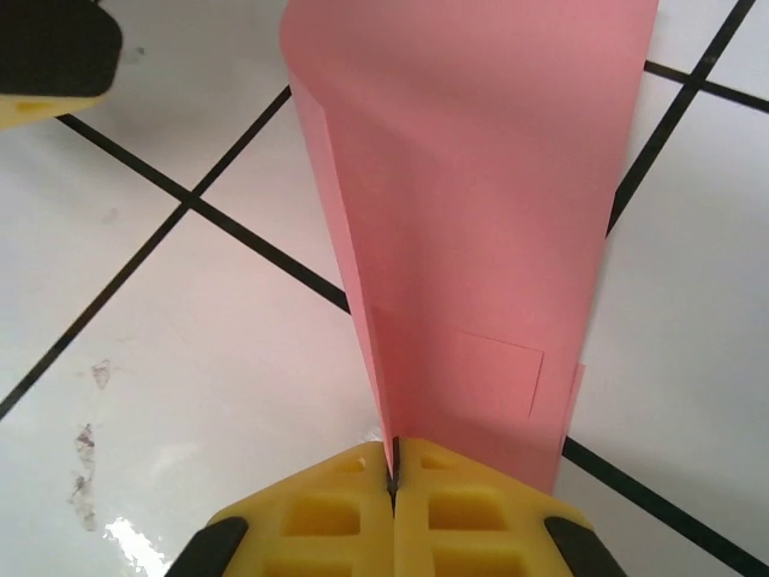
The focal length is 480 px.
distance from fingertips to the pink paper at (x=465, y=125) (centimetres) = 8.8
